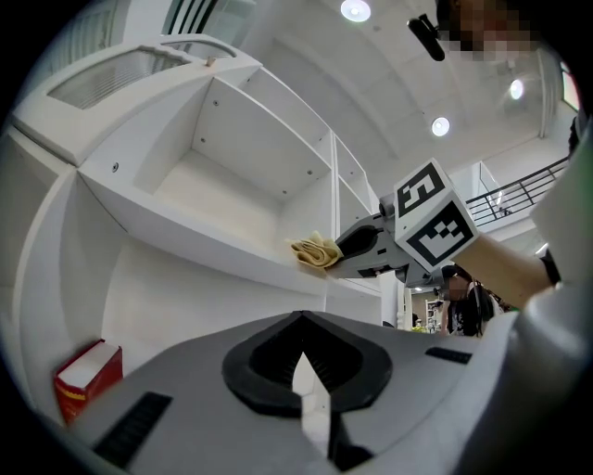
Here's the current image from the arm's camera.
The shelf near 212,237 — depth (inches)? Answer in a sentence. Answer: Looking through the camera, the shelf near 212,237 is about 5.3 inches away.
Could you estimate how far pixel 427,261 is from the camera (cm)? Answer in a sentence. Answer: Relative to the camera, pixel 427,261 sits at a depth of 10.5 centimetres.
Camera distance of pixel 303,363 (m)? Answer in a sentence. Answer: Pixel 303,363 sits 0.424 metres from the camera.
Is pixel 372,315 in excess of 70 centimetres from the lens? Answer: no
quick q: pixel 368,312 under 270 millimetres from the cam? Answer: no
